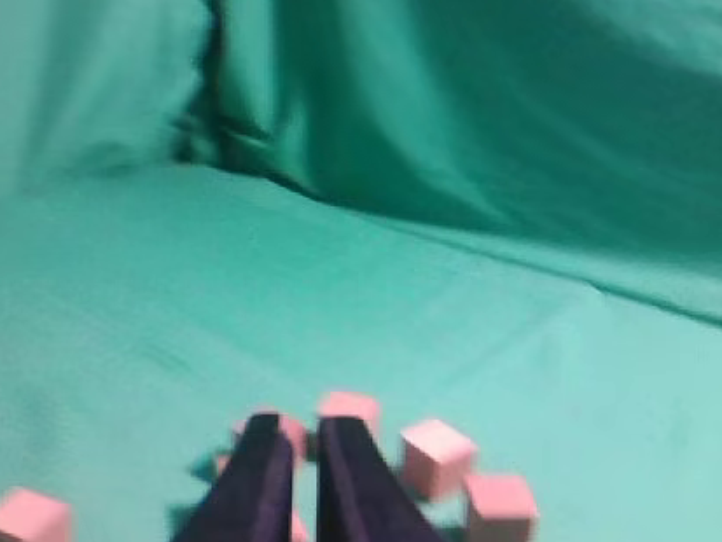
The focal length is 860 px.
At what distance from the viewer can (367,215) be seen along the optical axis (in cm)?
96.2

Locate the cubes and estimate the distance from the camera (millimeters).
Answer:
(437,455), 486 millimeters

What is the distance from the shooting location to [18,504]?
0.419 m

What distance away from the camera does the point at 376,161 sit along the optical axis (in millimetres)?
951

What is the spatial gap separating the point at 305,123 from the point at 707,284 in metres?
0.476

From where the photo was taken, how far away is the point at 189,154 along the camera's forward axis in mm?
1107

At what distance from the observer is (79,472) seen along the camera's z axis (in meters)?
0.487

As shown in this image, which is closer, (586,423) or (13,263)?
(586,423)

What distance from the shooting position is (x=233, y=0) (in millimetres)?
992

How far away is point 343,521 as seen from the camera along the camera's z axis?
0.090 metres

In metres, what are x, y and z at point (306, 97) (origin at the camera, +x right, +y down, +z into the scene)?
(-0.064, -0.205, 0.997)

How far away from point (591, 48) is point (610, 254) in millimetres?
191

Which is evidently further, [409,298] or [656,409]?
[409,298]

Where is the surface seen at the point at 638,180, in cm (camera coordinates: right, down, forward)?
(24.9, -8.2, 78.7)

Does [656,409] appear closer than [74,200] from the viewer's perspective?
Yes

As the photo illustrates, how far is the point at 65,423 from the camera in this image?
0.535 m

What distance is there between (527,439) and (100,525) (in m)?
0.265

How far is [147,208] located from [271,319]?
31.5cm
